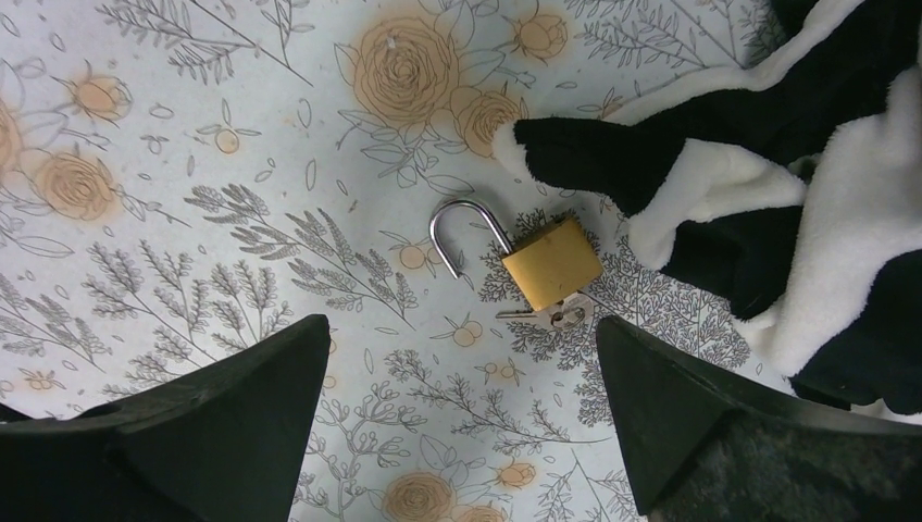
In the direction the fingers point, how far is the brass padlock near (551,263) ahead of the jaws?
That'd be 5.1 cm.
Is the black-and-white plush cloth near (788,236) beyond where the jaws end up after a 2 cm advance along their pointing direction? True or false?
true
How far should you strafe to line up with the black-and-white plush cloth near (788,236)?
13.0 cm to the right, more or less.
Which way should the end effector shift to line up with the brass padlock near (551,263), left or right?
Should be right.
